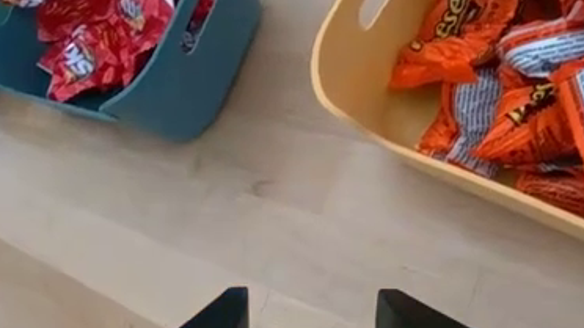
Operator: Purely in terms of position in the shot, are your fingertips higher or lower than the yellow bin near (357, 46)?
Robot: lower
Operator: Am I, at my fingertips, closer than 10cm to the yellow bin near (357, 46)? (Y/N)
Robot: N
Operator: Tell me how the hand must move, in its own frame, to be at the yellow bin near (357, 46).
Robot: right: 3.0cm, up: 4.7cm and forward: 15.0cm
